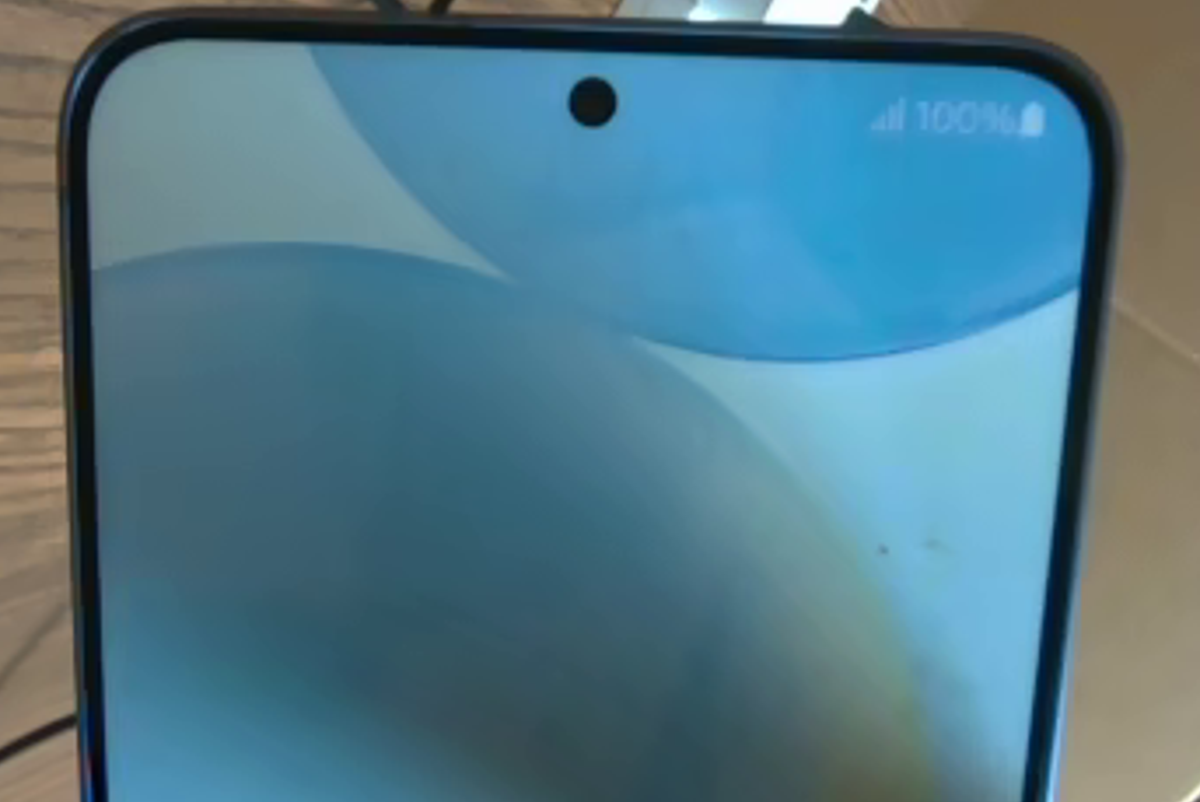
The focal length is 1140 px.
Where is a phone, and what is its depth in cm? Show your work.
Location: (586, 323)
Edges: (78, 590), (1068, 590)
Apparent span = 1068 − 78 = 990 px
True span ≈ 7.0 cm
Distance = focal length × true span ÷ apparent span = 1140 × 7.0 ÷ 990 = 8.1 cm
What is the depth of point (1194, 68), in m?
0.675
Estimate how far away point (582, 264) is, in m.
0.076
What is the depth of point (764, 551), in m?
0.081
